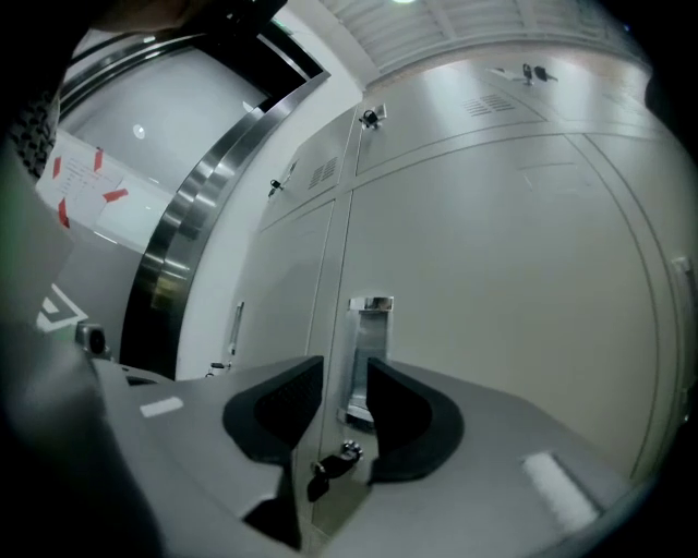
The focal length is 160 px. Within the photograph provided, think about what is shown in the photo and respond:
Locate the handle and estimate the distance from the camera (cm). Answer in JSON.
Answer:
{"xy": [372, 327], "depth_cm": 13.6}

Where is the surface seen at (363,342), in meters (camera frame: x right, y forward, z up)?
(0.012, 0.135, -0.056)

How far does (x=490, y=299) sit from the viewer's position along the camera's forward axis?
3.54 inches

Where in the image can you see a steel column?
(187,241)

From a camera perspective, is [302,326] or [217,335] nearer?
[302,326]

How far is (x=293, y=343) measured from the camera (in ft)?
0.617

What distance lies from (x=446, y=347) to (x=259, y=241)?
0.422 metres

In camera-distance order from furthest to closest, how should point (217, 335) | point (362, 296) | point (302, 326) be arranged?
point (217, 335)
point (302, 326)
point (362, 296)

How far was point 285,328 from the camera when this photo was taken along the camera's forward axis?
8.16 inches

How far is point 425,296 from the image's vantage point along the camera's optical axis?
118 mm

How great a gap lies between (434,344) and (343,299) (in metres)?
0.095

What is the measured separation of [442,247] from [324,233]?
15.2 centimetres

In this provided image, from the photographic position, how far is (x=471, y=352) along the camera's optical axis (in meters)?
0.087

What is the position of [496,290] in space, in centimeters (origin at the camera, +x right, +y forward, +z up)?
(9.9, 8.9, -0.9)

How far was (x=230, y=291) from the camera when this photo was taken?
363 millimetres

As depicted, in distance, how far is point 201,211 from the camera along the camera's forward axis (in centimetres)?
30.0

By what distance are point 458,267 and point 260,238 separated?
0.417 metres

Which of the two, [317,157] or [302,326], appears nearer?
[302,326]

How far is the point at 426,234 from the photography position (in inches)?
5.23
